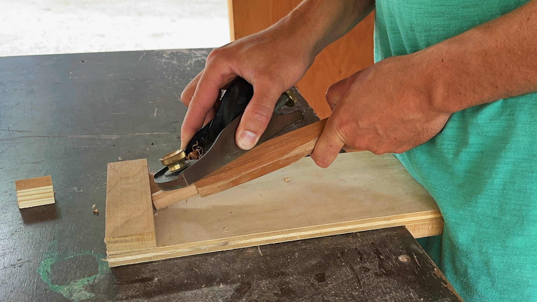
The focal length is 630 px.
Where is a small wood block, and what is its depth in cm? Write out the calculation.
Position in the image: (128, 208)
Edges: (128, 161), (129, 250)
Apparent size = √((129 − 128)² + (250 − 161)²) = 89 px
Actual size ≈ 8.8 cm
Depth = focal length × actual size / apparent size = 630 × 8.8 / 89 = 62.3 cm
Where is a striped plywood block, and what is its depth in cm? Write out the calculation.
Position in the image: (34, 192)
Edges: (16, 194), (52, 189)
Apparent size = √((52 − 16)² + (194 − 189)²) = 36 px
Actual size ≈ 3.9 cm
Depth = focal length × actual size / apparent size = 630 × 3.9 / 36 = 68.2 cm
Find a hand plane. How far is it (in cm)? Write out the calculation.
Position in the image: (221, 138)
Edges: (157, 184), (290, 91)
Apparent size = √((290 − 157)² + (184 − 91)²) = 162 px
Actual size ≈ 16.2 cm
Depth = focal length × actual size / apparent size = 630 × 16.2 / 162 = 63.0 cm
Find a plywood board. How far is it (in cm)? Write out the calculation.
Position in the image: (291, 208)
Edges: (108, 259), (420, 186)
Apparent size = √((420 − 108)² + (259 − 186)²) = 320 px
Actual size ≈ 33.4 cm
Depth = focal length × actual size / apparent size = 630 × 33.4 / 320 = 65.8 cm
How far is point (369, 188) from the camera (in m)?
0.697
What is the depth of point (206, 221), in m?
0.643
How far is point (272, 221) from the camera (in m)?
0.640
